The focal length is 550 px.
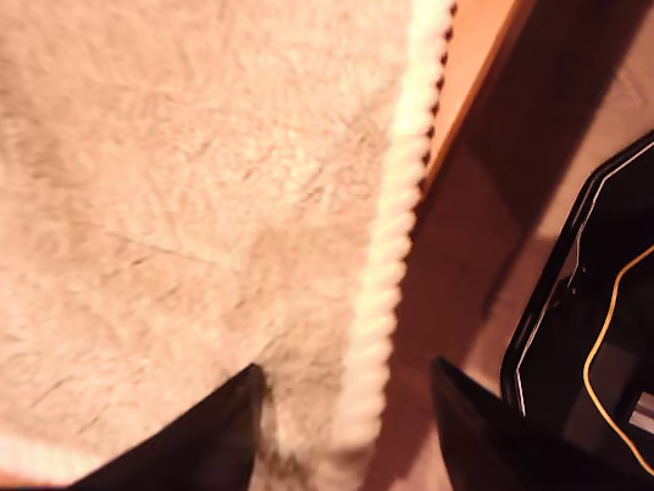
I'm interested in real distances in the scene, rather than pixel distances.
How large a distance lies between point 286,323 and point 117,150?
0.243 ft

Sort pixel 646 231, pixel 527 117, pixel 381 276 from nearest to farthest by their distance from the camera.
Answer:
pixel 381 276, pixel 646 231, pixel 527 117

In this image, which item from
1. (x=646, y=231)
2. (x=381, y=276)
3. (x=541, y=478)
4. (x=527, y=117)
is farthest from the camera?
(x=527, y=117)

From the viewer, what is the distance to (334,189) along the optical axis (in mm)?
146

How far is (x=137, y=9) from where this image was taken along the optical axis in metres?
0.171

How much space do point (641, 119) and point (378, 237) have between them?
2.733 feet

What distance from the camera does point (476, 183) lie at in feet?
2.923

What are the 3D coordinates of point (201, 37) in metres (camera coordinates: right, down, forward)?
(-0.036, -0.061, 0.164)

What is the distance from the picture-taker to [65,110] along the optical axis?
0.174m

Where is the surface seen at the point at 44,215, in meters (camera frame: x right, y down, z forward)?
(-0.086, -0.009, 0.171)

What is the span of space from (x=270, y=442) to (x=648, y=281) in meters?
0.676

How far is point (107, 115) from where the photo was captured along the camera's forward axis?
0.555 feet

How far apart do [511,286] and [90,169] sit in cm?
77.1

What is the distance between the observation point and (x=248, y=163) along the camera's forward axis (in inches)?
6.07

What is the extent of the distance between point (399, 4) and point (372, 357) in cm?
9.3

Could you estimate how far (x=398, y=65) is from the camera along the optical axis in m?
0.146

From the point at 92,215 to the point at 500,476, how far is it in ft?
0.437

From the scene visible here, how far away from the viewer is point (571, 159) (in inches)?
33.16

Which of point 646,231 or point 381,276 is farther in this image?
point 646,231

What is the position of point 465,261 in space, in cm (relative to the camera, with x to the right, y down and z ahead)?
(22.2, 2.7, 88.0)

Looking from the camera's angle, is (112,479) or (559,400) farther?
(559,400)

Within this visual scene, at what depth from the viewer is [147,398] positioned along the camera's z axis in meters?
0.153
